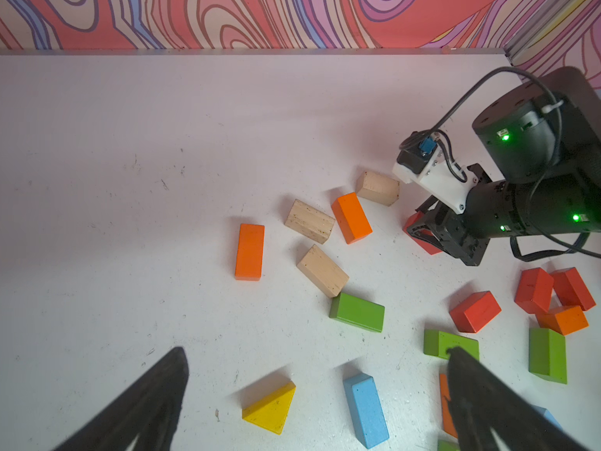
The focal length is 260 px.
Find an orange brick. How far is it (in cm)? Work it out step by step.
Position in the image: (564, 320)
Endpoints: (543, 327), (583, 313)
Apparent size = sqrt((583 - 543)**2 + (327 - 313)**2) = 42 px
Actual size ~ 6.4 cm
Depth = focal length * actual size / apparent size = 260 * 6.4 / 42 = 39.6 cm
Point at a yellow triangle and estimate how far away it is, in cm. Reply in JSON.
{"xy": [266, 413], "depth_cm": 26.0}
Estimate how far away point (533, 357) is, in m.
0.38
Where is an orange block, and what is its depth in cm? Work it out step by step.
Position in the image: (354, 225)
Endpoints: (341, 196), (360, 238)
Apparent size = sqrt((360 - 341)**2 + (238 - 196)**2) = 46 px
Actual size ~ 6.1 cm
Depth = focal length * actual size / apparent size = 260 * 6.1 / 46 = 34.5 cm
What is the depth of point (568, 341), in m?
0.41
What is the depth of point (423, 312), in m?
0.36
